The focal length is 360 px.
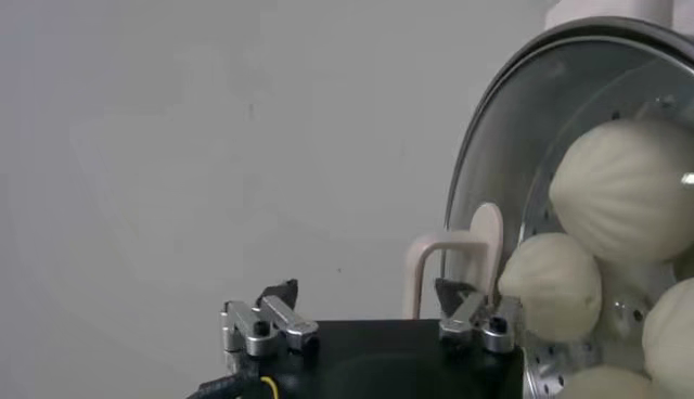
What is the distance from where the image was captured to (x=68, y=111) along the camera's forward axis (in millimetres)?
510

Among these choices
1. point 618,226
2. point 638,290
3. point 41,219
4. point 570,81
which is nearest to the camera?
point 618,226

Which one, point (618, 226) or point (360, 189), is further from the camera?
point (360, 189)

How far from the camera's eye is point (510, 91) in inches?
9.83

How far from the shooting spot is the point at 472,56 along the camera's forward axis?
0.49 metres

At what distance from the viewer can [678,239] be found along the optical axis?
6.46 inches

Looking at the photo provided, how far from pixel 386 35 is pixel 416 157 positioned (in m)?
0.17

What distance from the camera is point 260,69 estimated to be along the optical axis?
0.49 metres

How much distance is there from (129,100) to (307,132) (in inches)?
10.28

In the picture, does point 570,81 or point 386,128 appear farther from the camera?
point 386,128

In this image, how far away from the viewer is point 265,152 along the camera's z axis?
0.50m

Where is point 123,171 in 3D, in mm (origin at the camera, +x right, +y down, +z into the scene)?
(-332, -45, 516)

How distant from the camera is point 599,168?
0.586 feet

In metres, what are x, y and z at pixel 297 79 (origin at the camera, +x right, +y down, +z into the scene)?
(-0.073, -0.170, 0.490)

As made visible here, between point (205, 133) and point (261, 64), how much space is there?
0.412ft

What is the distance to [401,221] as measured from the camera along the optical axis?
0.51 m

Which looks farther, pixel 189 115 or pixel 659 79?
pixel 189 115

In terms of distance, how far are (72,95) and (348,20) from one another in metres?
0.41

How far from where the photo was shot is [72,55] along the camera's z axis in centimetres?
50.2

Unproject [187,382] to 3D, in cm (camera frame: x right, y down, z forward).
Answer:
(-24.6, 26.9, 53.2)

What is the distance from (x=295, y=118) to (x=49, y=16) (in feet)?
1.23

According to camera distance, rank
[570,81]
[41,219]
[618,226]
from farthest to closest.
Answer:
[41,219]
[570,81]
[618,226]

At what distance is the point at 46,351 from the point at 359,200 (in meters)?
0.53
